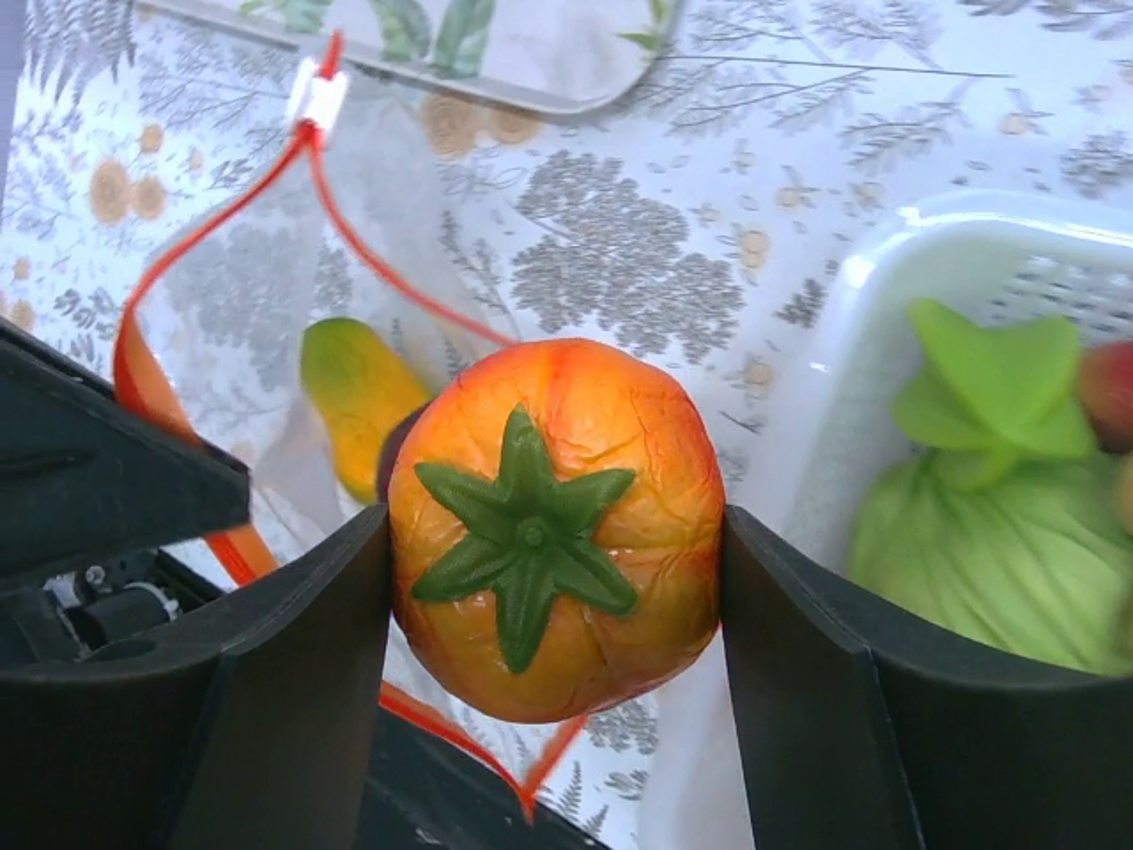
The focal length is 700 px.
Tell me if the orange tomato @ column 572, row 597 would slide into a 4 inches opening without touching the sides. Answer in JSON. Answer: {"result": true}
